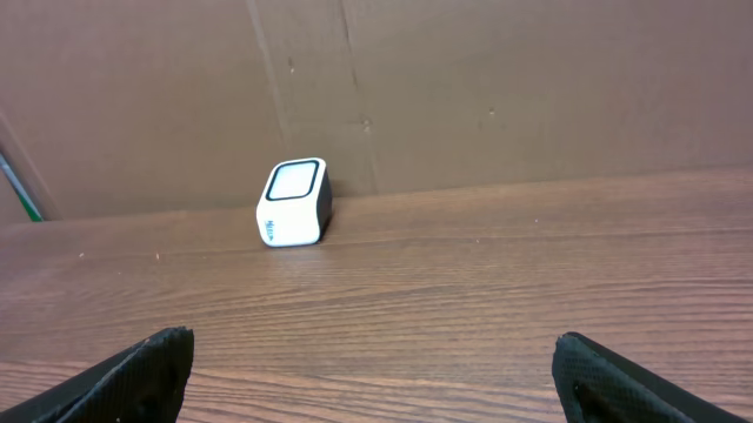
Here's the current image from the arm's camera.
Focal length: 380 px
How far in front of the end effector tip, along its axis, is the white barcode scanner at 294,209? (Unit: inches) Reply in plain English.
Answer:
The axial distance from the jaws to the white barcode scanner at 294,209 is 15.7 in.
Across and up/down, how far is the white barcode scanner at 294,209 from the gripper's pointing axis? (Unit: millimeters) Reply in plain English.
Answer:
The alignment correction needed for the white barcode scanner at 294,209 in the gripper frame is 109 mm left and 144 mm down.
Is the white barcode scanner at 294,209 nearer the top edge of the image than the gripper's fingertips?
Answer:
Yes.
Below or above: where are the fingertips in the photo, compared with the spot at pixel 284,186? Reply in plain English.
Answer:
In the photo, the fingertips are below the spot at pixel 284,186.
